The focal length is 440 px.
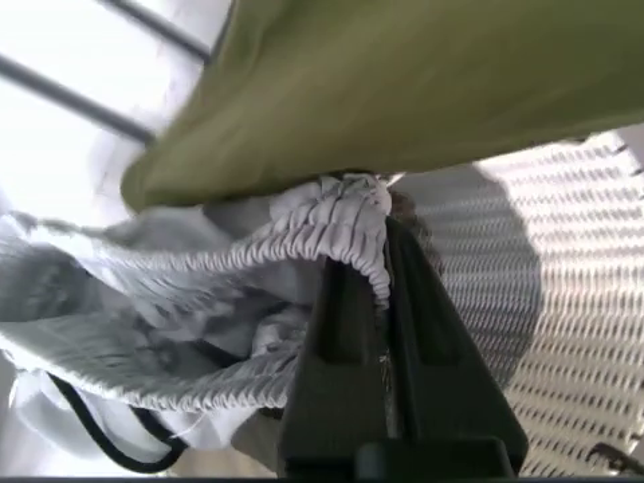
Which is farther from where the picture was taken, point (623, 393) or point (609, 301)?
point (609, 301)

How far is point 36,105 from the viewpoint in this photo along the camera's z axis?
527 millimetres

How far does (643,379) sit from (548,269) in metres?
0.164

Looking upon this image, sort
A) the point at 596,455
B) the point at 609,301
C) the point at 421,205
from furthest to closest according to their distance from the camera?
the point at 421,205 → the point at 609,301 → the point at 596,455

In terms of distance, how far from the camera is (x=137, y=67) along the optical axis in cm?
58.2

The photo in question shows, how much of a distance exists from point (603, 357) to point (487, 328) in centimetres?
15.1

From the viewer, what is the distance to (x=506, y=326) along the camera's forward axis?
0.573m

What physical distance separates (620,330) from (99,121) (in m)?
0.677

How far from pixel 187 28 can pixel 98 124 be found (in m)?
0.184

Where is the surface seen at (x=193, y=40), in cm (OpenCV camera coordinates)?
(-18.1, -28.4, 61.5)

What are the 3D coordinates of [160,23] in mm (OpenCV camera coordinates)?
(-220, -297, 593)

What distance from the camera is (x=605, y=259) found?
1.596 feet

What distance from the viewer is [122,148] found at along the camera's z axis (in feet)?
1.890

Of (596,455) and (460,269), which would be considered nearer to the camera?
(596,455)

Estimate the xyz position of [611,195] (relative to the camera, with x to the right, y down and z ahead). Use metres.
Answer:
(0.281, -0.045, 0.410)

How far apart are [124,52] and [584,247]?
0.625m

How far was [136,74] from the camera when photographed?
1.906 feet

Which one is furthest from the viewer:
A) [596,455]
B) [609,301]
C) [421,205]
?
[421,205]

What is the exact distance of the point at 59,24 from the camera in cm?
53.6

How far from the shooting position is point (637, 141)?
3.186 ft

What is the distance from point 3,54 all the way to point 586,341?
75.6 cm

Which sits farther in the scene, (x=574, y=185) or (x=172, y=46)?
(x=172, y=46)

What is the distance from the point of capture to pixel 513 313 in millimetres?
577
